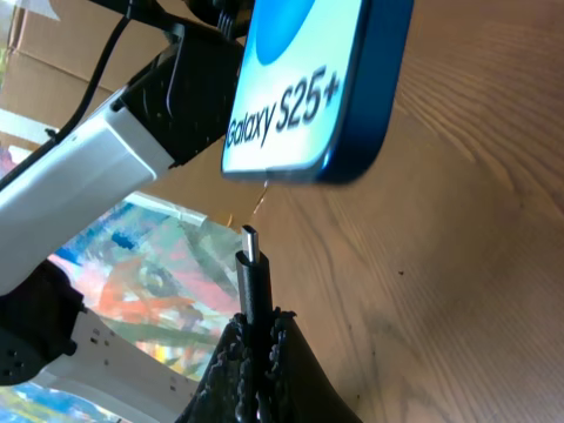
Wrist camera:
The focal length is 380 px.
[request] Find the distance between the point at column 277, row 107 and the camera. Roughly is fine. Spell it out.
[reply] Eight centimetres.
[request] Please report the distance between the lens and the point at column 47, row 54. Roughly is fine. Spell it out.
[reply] Seventy centimetres.
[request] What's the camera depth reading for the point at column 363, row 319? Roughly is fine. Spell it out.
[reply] Fifty centimetres.
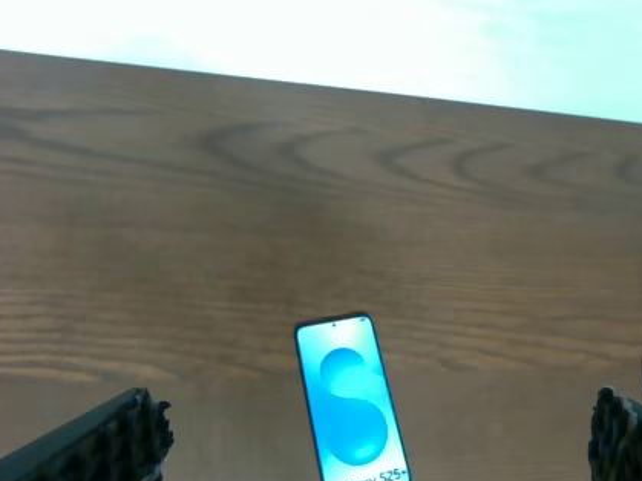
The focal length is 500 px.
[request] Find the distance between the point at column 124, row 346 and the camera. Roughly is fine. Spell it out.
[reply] Forty-five centimetres.
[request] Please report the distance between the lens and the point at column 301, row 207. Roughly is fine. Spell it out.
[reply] Fifty-four centimetres.
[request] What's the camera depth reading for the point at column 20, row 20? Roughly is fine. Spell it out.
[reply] Fifty-five centimetres.
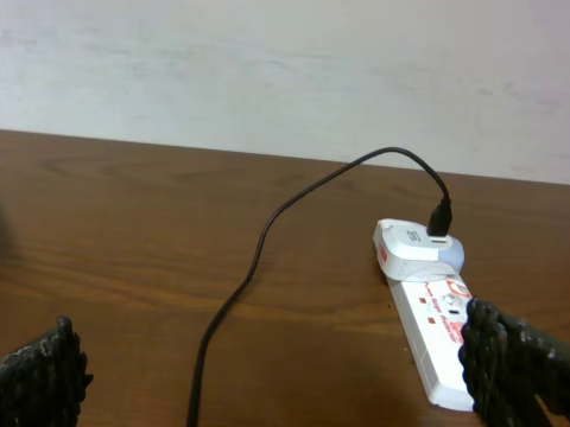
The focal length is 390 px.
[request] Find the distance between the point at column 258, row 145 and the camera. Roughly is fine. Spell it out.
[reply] Sixty-one centimetres.
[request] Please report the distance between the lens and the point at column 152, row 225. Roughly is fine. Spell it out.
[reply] Forty-two centimetres.
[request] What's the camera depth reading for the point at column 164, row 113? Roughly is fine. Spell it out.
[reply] Fifty-nine centimetres.
